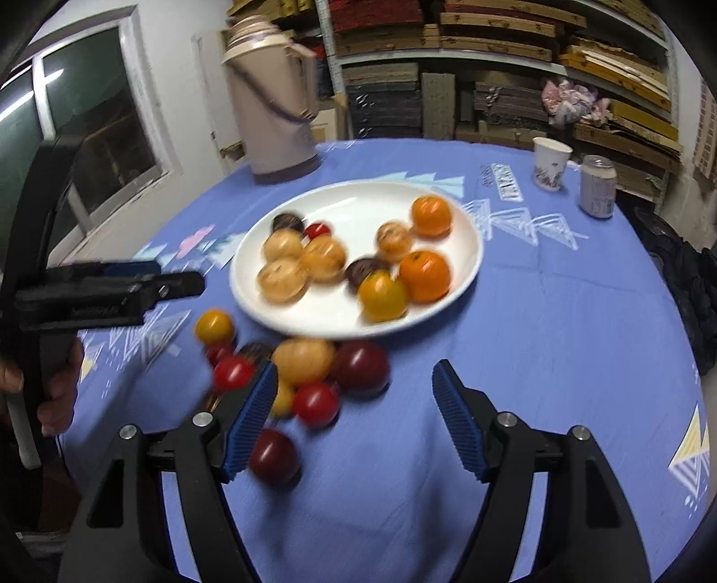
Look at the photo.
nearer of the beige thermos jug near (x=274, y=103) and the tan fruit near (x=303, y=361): the tan fruit
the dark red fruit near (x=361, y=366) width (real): 38mm
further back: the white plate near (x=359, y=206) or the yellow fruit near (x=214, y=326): the white plate
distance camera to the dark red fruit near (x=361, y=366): 170mm
